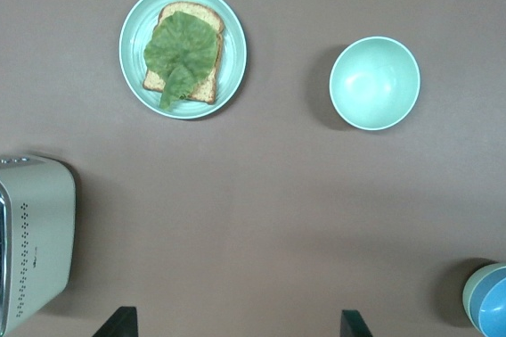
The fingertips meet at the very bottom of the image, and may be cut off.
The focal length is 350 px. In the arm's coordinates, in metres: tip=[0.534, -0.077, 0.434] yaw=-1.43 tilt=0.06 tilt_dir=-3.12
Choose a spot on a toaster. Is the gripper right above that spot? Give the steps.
Toaster: pixel (23, 193)
Going straight down, the gripper lands at: (257, 197)
Error right in the picture ~ -0.307 m
Error up in the picture ~ 0.032 m
Picture right, in the arm's axes = (cos(yaw), sin(yaw)) = (cos(-1.43), sin(-1.43)) = (0.140, -0.990)
Picture up, in the arm's axes = (-sin(yaw), cos(yaw)) = (0.990, 0.140)
Move = error right * picture right + error up * picture up = -0.307 * (0.140, -0.990) + 0.032 * (0.990, 0.140) = (-0.011, 0.308) m
Target = tip + move = (0.534, -0.077) + (-0.011, 0.308) = (0.523, 0.231) m
Length of the move = sqrt((-0.011)**2 + 0.308**2) = 0.308 m
Lined up (within 0.02 m)? 0.308 >= 0.02, so no
